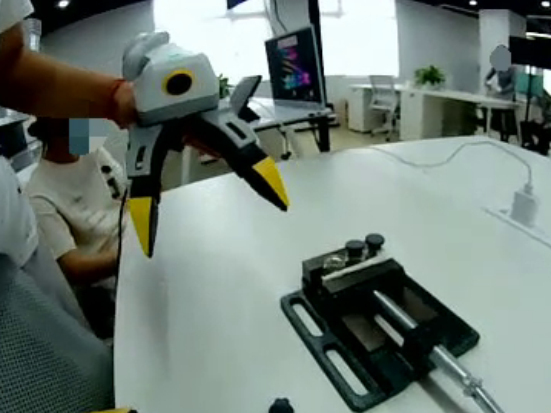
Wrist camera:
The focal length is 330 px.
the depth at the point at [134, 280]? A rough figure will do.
398 mm or so.
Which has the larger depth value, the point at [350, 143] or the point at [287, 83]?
The point at [350, 143], by depth.
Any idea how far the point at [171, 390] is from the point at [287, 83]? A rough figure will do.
Best guess: 935 mm.
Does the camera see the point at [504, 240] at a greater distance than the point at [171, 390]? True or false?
true
